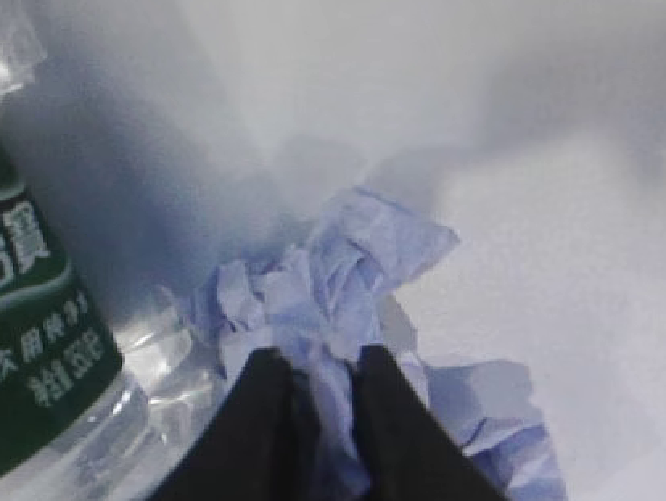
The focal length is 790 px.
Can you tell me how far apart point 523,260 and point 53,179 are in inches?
3.81

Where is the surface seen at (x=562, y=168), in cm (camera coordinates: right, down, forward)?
(4.5, -1.6, 15.5)

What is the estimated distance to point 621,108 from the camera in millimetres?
151

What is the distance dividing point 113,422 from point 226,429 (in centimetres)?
4.9

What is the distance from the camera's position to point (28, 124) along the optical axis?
6.17 inches

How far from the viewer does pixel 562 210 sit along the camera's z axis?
15.8cm

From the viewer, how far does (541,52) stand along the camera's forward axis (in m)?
0.149

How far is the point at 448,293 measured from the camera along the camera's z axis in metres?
0.164

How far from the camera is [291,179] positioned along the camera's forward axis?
0.517 feet

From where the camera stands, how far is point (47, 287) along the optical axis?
13.1 centimetres

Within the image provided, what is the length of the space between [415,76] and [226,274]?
5.4 cm

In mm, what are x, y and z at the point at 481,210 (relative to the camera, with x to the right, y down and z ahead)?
(30, -8, 158)

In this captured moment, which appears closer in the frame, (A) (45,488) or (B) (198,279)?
(A) (45,488)

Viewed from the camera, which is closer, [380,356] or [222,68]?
[380,356]

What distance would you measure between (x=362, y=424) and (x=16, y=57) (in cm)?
10.4

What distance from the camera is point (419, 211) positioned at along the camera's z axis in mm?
159

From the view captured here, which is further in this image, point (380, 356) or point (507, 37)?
point (507, 37)
